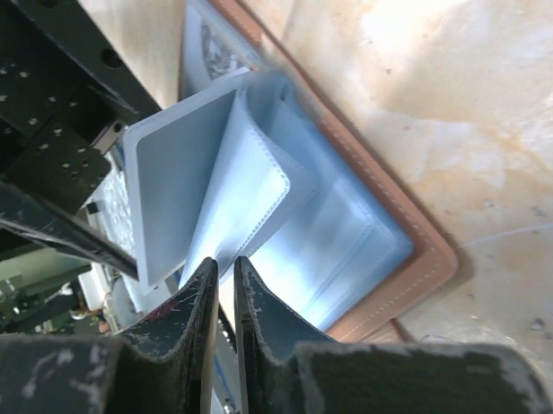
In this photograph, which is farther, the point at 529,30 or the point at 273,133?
the point at 273,133

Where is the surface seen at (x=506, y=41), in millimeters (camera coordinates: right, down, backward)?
(44, -32, -79)

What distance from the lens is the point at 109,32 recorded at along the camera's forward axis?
335 mm

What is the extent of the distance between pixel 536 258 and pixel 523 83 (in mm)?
37

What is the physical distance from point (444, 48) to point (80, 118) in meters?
0.173

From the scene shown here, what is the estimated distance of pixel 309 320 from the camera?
0.155 meters

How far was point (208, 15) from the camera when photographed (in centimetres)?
15.1

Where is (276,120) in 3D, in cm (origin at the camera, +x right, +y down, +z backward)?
(0.0, -2.9, -13.1)

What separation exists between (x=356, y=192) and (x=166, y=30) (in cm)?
17.1

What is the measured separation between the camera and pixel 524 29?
0.076 meters

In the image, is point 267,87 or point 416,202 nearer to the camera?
point 416,202

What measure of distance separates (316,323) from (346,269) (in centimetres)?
3.6

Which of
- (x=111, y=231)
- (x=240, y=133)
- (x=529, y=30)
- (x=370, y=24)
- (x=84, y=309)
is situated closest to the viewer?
(x=529, y=30)

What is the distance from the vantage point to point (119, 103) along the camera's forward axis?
17.3cm

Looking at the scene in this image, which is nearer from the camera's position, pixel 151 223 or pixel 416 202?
pixel 416 202

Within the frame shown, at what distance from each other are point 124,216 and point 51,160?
14.85 inches

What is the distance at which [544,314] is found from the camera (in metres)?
0.090

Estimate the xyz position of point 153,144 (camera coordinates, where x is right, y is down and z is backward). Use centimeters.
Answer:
(-3.7, -1.8, -11.2)

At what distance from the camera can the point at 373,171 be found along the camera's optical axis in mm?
115

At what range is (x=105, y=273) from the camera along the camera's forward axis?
1027 millimetres

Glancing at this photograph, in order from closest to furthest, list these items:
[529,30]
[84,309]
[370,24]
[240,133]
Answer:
[529,30] → [370,24] → [240,133] → [84,309]

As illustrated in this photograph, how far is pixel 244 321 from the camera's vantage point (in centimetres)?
8.6

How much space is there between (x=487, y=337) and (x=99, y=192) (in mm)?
753
